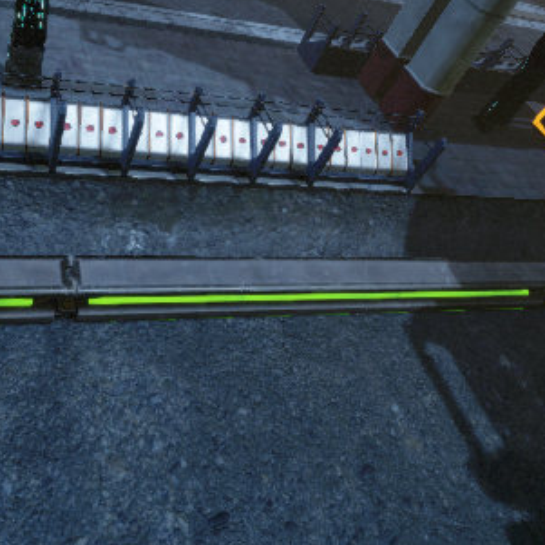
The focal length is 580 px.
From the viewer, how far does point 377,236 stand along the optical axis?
12.2 metres

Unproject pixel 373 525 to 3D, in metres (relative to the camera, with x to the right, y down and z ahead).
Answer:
(1.25, 3.39, 8.69)

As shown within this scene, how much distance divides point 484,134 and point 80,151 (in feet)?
34.4

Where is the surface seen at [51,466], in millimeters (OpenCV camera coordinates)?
(-2796, 2429, 7129)

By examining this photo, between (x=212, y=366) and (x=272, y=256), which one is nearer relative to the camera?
(x=212, y=366)

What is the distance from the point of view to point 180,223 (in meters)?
10.0

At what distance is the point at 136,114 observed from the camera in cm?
847

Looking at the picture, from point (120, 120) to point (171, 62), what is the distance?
3539 mm

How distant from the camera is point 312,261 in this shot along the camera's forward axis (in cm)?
1040

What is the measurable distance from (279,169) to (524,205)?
6223 mm

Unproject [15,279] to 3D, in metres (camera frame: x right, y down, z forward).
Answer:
(-3.60, 0.11, 7.61)

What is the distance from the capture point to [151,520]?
7.33 metres

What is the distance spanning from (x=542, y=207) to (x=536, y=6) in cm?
1439

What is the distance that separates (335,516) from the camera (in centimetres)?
851

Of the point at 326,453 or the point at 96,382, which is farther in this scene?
the point at 326,453

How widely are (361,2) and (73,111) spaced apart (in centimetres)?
1267

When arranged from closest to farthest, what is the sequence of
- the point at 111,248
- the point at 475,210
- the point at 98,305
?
1. the point at 98,305
2. the point at 111,248
3. the point at 475,210

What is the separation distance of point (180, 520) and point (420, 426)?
4.38 meters

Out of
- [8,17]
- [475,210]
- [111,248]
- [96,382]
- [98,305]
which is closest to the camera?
[96,382]

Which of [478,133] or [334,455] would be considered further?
[478,133]

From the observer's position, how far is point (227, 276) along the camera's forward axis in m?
9.36

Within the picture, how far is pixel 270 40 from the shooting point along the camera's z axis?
14383mm

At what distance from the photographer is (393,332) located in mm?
11234
